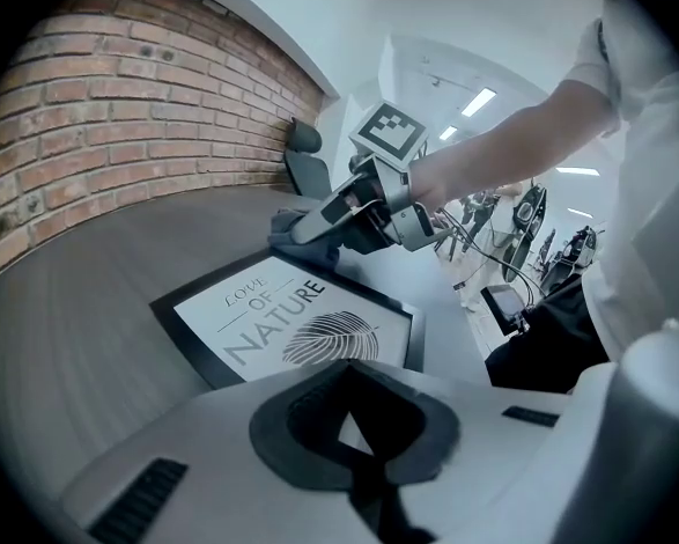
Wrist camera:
Which object has the greater depth, point [340, 375] or point [475, 365]? Answer in a sentence. It would be point [475, 365].
Camera-to-point [384, 348] range in centimeters? Tell me briefly. Estimated at 12.6 cm.
what depth is point [403, 239] at
Answer in centimeters. Answer in a sentence. The camera is 18.6 cm from point [403, 239].
How do point [484, 320] and point [211, 301] compare, which is closer to the camera? Answer in a sentence. That would be point [211, 301].
I'd like the distance from the camera to point [359, 270]. Answer in centimeters. Answer in a sentence. I'd say 23.5 cm.
